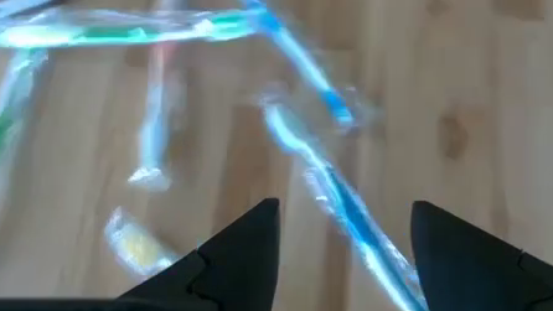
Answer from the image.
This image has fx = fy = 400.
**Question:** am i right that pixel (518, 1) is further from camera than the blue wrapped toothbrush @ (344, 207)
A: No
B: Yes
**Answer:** B: Yes

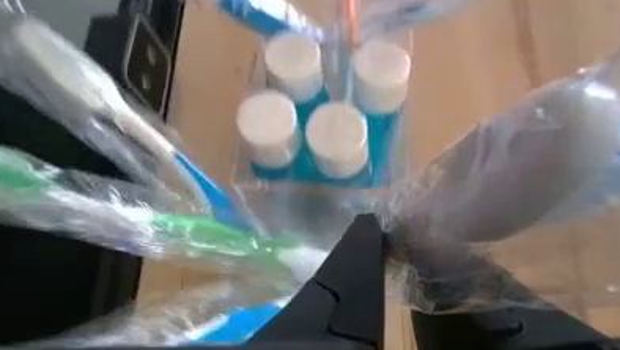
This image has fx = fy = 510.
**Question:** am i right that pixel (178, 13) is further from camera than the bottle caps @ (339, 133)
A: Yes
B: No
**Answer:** A: Yes

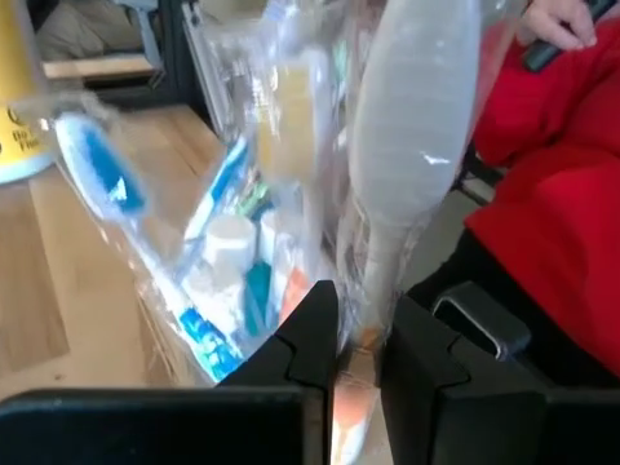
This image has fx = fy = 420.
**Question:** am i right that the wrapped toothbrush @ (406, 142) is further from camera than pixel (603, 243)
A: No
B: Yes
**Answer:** A: No

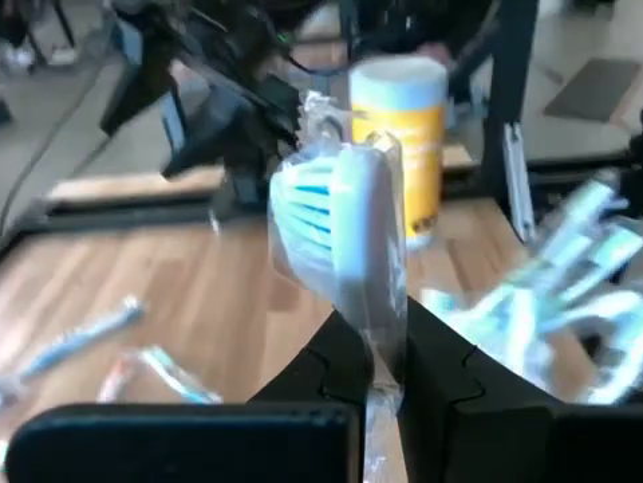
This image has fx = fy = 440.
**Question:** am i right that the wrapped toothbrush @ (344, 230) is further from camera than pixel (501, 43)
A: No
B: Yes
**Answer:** A: No

